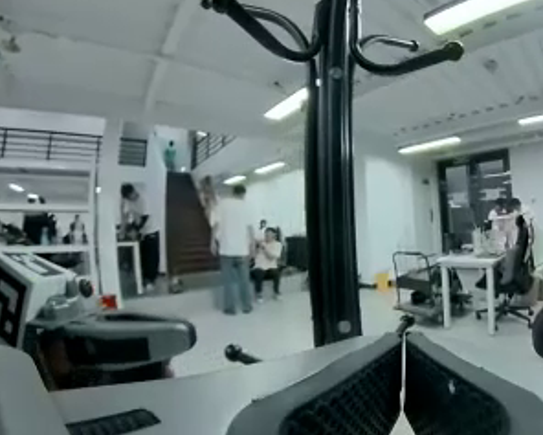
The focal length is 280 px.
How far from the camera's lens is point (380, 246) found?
4459 mm

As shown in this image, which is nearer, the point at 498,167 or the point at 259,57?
the point at 259,57

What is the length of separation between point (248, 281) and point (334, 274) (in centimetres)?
397.2

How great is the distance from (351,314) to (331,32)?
0.289 metres

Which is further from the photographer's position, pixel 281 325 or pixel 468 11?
pixel 281 325

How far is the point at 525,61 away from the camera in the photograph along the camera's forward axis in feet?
5.883

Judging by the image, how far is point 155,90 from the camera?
10.447 ft

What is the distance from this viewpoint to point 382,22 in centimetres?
192.8

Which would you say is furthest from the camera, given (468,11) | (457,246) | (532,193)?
(532,193)

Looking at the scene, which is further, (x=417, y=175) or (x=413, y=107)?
(x=417, y=175)

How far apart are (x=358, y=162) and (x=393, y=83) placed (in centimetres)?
193.3

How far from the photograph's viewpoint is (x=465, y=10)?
1132 mm

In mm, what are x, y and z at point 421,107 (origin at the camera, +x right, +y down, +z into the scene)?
(2078, -1661, 3453)

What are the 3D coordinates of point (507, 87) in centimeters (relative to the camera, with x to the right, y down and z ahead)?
(283.8, -173.2, 239.5)

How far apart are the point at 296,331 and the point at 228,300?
1247 millimetres

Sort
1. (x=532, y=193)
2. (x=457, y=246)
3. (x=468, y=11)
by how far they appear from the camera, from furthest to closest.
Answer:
(x=532, y=193) → (x=457, y=246) → (x=468, y=11)

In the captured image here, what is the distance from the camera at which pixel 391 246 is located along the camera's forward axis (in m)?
4.443

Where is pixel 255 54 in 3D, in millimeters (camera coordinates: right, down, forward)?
(-260, -1612, 2676)

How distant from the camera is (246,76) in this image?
10.275ft

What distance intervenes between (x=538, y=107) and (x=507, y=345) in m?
3.320

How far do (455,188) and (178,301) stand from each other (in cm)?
483.4

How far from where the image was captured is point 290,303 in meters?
4.336

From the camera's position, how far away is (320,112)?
26.5 cm
